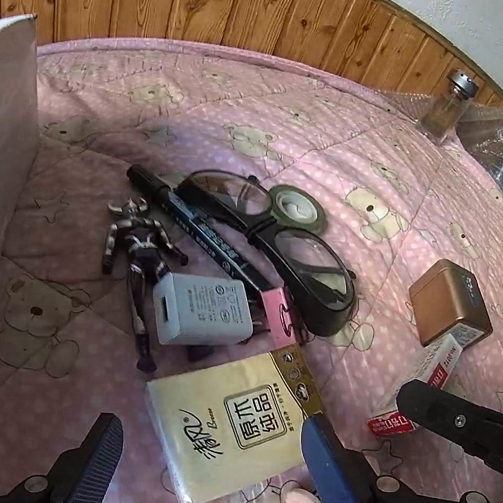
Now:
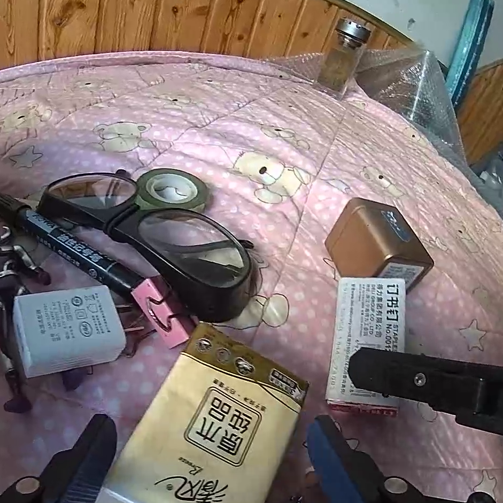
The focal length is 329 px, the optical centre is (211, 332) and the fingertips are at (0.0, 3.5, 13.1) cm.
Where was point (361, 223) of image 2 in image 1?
[444, 283]
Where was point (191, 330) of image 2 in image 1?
[302, 337]
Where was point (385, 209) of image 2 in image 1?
[465, 275]
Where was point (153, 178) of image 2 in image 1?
[281, 193]
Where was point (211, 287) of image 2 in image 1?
[324, 307]
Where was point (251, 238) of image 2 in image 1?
[354, 270]
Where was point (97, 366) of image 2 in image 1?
[218, 347]
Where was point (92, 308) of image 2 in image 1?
[230, 298]
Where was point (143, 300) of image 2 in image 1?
[274, 305]
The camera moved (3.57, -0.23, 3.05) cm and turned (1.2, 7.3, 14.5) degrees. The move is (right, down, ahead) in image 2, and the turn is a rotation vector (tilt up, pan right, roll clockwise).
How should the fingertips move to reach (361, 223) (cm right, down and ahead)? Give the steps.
Match in image 1: (444, 283)
Lens distortion: too large to triangulate
Depth ≈ 17.4 cm
Right of the camera ≈ 9.0 cm
Down from the camera ≈ -6.5 cm
Offset = (right, down, depth) - fingertips = (9.0, -6.5, 17.4) - (0.0, 3.5, 13.1) = (9.0, -10.0, 4.3) cm
Between the fingers? no
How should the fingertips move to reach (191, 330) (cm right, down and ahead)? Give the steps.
Match in image 1: (302, 337)
Lens distortion: small
Corrected for the turn = (302, 337) rotated by (-1.2, -7.3, -14.5) degrees = (258, 326)
Parallax in x = 258 - 191 = 67 px
Pixels from centre = 258 - 211 = 47 px
Depth = (focal length · move right - pixels from centre · move ahead) / parallax = (329 · 3.57 - 47 · 3.05) / 67 = (1174.53 - 143.35) / 67 = 1031.18 / 67 = 15.4 cm
Right of the camera = (x - centre x) · depth / focal length = (191 - 211) · 15.4 / 329 = -0.9 cm
Down from the camera = (y - centre y) · depth / focal length = (330 - 332) · 15.4 / 329 = -0.1 cm
Offset = (right, down, depth) - fingertips = (-0.9, -0.1, 15.4) - (0.0, 3.5, 13.1) = (-0.9, -3.6, 2.3) cm
Between the fingers? no
